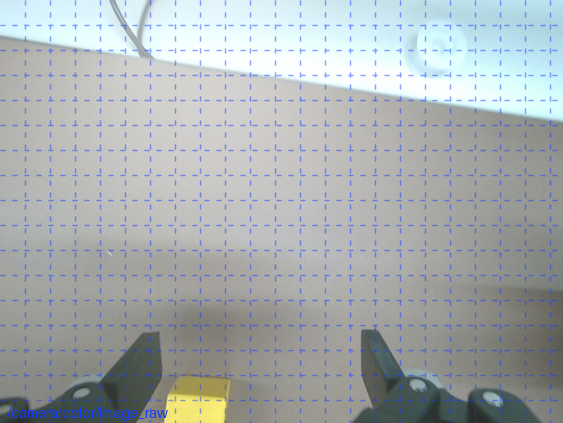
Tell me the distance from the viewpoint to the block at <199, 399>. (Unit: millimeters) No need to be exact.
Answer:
283 mm.
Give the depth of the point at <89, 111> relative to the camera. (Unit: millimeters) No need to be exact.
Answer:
354 mm.
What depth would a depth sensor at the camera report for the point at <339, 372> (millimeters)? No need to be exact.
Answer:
338 mm.
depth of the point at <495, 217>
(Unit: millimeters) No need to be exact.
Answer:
369 mm.
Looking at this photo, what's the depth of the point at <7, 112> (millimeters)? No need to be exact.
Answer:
348 mm.
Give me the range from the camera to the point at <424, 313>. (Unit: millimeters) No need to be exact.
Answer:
351 mm.
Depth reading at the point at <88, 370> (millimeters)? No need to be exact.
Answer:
323 mm.
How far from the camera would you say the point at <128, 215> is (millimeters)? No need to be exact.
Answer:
343 mm.
